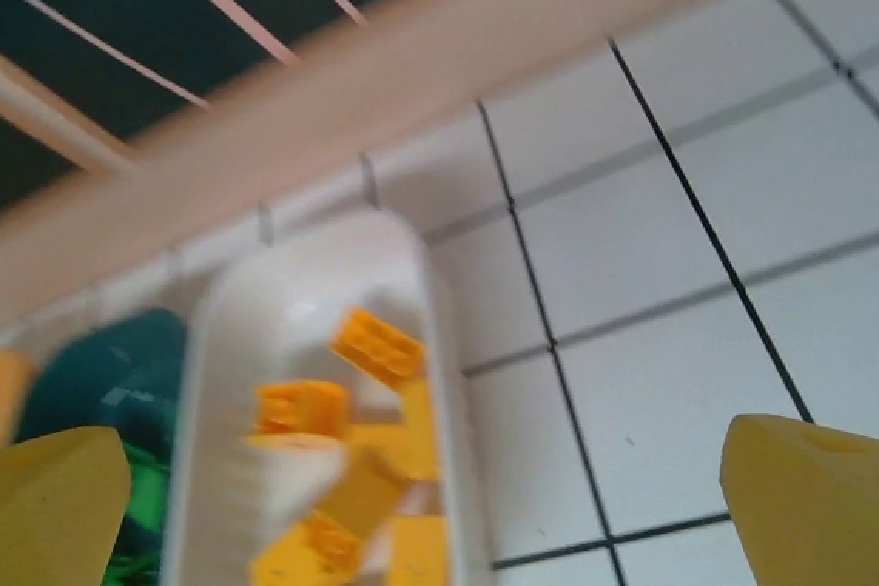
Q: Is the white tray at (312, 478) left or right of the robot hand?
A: Left.
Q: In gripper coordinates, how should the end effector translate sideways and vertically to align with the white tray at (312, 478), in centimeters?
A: Left: 5.9 centimeters; down: 22.0 centimeters.
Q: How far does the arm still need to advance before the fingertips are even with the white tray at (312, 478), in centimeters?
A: 18.9 centimeters.
